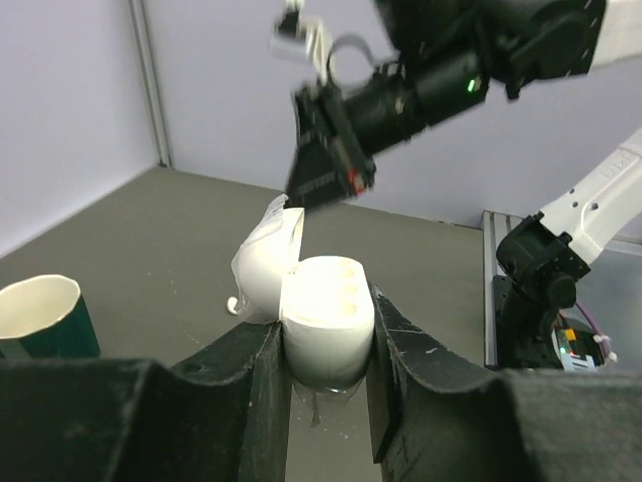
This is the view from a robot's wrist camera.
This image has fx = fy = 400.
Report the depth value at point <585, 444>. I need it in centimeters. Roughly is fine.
3 cm

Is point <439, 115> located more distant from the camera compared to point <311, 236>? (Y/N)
N

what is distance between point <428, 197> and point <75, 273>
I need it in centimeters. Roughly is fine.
63 cm

